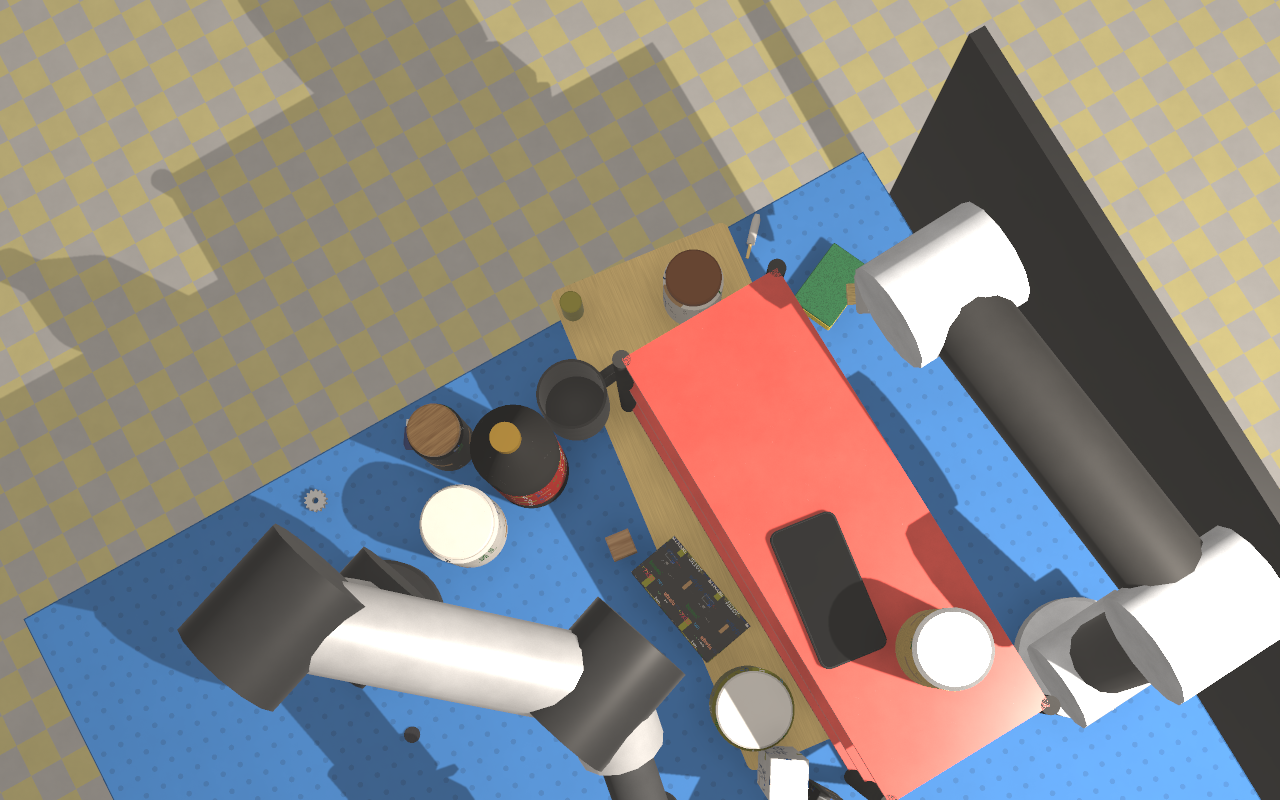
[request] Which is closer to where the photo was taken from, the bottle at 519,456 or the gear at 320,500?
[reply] the bottle
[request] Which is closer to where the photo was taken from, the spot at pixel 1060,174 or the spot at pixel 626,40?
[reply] the spot at pixel 1060,174
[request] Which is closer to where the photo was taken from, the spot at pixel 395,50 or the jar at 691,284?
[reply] the jar at 691,284
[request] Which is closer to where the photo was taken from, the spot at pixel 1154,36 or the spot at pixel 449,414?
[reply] the spot at pixel 449,414
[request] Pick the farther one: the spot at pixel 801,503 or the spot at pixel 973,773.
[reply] the spot at pixel 973,773
